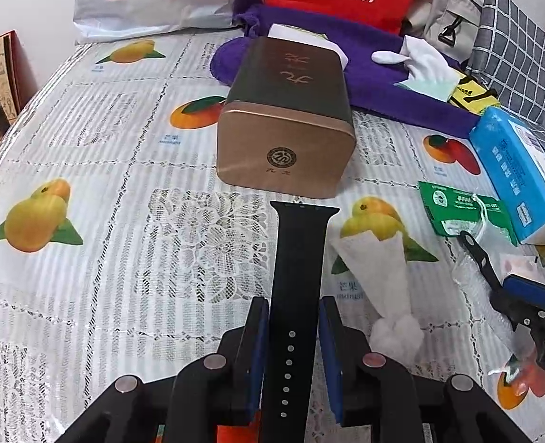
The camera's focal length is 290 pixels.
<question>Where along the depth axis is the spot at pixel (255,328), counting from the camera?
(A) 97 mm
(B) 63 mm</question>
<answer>A</answer>
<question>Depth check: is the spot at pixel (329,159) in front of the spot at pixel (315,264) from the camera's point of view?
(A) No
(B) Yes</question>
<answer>A</answer>
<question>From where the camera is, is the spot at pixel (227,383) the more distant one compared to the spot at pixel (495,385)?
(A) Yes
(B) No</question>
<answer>B</answer>
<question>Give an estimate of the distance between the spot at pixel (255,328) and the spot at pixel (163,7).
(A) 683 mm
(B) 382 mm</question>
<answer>B</answer>
